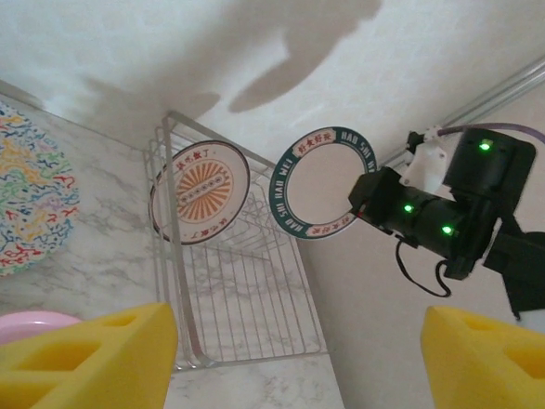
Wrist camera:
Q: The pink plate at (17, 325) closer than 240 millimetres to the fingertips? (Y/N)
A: N
